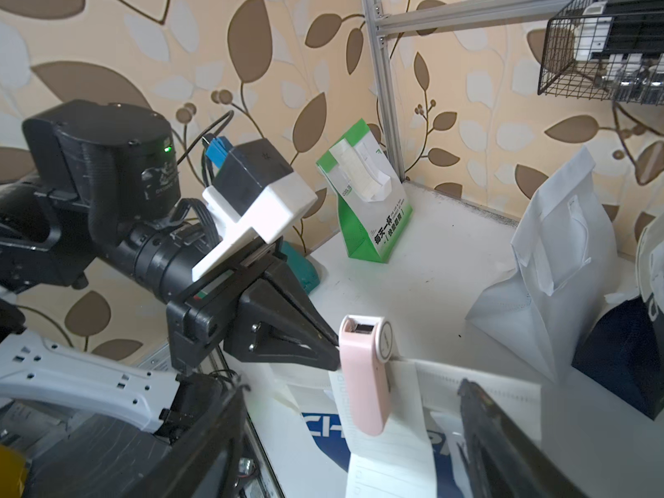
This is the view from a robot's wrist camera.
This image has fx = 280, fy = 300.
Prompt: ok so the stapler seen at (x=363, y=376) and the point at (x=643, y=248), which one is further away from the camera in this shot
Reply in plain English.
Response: The point at (x=643, y=248), I'd say.

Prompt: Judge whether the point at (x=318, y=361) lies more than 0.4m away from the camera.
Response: No

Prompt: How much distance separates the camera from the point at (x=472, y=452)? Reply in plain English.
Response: 0.086m from the camera.

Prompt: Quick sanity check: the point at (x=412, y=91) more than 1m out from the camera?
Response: No

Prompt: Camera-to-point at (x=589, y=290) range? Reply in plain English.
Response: Approximately 0.392m.

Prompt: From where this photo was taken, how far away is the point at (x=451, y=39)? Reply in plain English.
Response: Roughly 0.587m from the viewpoint.

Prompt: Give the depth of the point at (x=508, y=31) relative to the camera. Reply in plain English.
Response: Roughly 0.498m.

